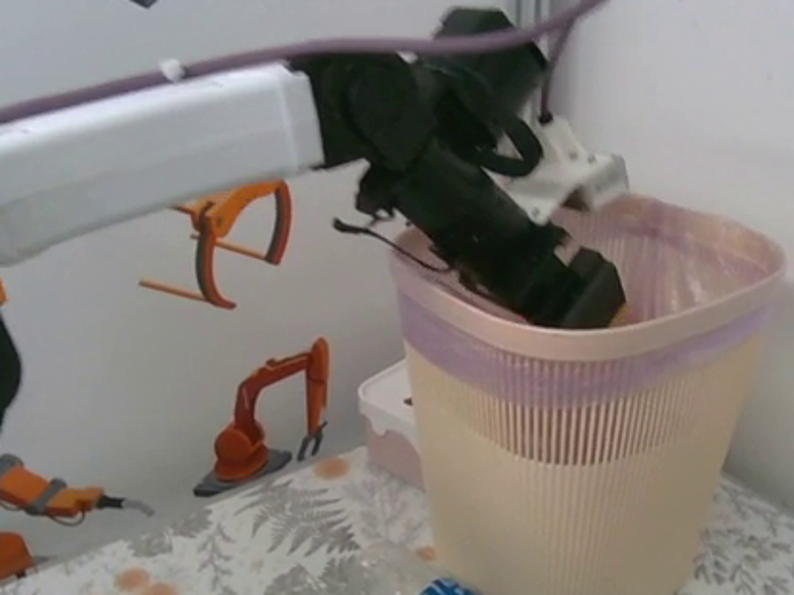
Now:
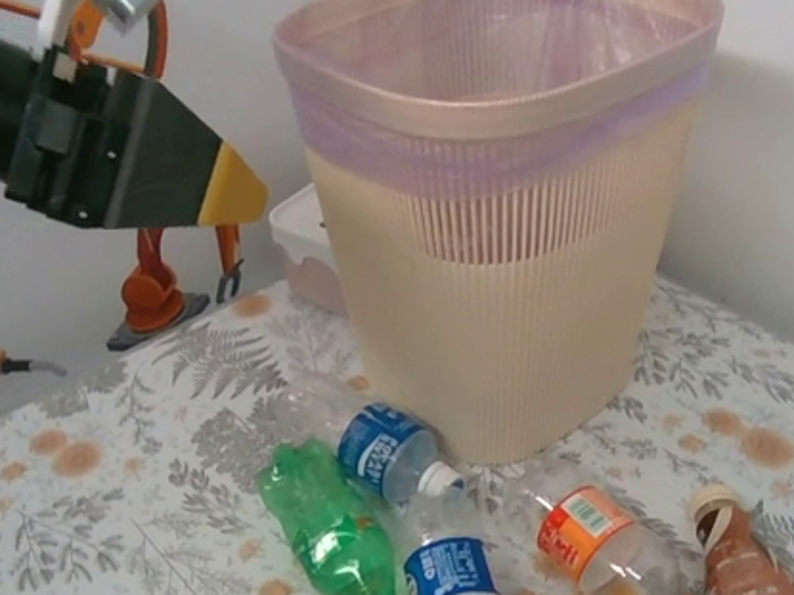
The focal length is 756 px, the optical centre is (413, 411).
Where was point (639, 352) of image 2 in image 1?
[700, 550]
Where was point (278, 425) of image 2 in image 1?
[348, 588]
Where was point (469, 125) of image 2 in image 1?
[557, 348]
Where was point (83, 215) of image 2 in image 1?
moved
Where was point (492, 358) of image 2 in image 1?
[560, 549]
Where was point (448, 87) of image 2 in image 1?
hidden
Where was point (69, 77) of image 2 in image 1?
moved
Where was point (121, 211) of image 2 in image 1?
moved
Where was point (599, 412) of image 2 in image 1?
out of view
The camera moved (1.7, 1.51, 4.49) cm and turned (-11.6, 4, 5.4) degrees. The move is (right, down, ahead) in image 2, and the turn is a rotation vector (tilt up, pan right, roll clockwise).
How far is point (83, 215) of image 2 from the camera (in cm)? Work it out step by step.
Match in image 1: it moved, so can't triangulate
Depth by eye: about 29.5 cm
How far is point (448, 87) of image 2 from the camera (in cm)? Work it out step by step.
Match in image 1: hidden, so can't triangulate
Depth by eye: about 61.4 cm
